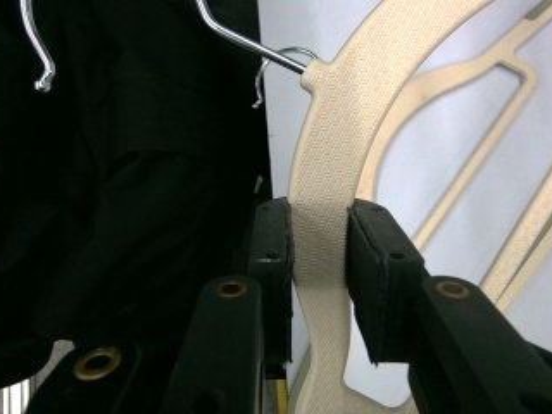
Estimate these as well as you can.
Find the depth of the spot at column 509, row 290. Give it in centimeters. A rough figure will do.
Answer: 21 centimetres
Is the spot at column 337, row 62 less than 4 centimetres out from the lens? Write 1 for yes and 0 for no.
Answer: 0
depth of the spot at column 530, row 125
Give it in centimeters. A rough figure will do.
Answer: 22 centimetres
